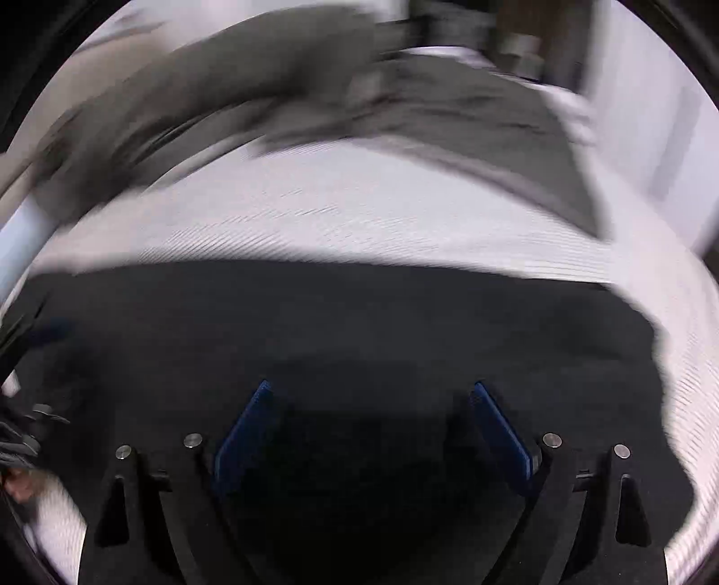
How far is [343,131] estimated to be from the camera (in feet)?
1.425

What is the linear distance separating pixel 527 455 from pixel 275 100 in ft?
2.236

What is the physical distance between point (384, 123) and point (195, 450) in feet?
1.735

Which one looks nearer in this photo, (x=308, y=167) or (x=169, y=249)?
(x=169, y=249)

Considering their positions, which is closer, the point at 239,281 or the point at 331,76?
the point at 239,281

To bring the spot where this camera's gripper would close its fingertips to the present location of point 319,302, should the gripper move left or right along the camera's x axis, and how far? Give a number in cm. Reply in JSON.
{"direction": "left", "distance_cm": 3.5}

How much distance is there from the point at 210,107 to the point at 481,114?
0.583 meters

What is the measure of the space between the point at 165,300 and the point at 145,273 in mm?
61

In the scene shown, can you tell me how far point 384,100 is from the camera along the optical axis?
0.445m

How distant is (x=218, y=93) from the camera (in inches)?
16.32

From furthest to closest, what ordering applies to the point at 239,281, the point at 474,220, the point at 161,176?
1. the point at 161,176
2. the point at 474,220
3. the point at 239,281

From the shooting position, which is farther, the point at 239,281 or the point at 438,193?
the point at 438,193

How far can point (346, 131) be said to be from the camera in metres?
0.435

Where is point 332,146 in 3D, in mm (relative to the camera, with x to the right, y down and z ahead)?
(-57, -259, 392)

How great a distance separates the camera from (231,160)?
1.244ft

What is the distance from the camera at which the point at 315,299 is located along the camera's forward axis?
0.193 meters

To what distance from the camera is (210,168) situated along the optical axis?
36.8cm

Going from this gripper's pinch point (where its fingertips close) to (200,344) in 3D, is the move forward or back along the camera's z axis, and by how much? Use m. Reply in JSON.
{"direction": "forward", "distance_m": 0.041}

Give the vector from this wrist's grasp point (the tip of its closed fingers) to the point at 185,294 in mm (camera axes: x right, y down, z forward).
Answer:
(-155, -48, 68)

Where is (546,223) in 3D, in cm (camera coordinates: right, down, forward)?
(22.8, -10.6, 29.0)

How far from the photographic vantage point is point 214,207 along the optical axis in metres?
0.296

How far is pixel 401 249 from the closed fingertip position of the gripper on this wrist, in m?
0.146

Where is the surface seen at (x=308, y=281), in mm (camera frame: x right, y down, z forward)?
(-44, -19, 203)

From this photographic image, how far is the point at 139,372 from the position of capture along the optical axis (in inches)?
6.01

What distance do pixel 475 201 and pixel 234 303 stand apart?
0.936 feet

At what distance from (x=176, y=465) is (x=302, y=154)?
0.430 meters

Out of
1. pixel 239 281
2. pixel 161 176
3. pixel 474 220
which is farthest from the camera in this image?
pixel 161 176
